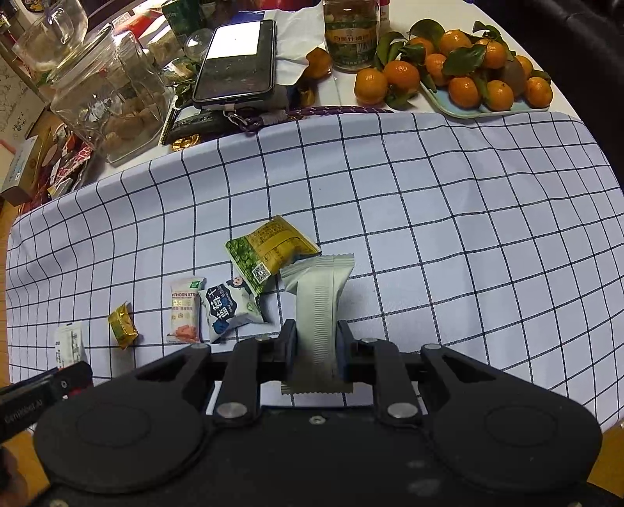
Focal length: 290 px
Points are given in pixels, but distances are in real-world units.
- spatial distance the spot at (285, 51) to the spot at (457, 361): 32.1 centimetres
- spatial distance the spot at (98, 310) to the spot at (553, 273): 49.1 centimetres
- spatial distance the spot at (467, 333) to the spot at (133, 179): 36.4 centimetres
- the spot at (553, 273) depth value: 21.1 centimetres
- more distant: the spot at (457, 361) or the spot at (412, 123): the spot at (412, 123)
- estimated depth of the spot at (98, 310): 26.9 centimetres
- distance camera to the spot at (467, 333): 20.9 centimetres
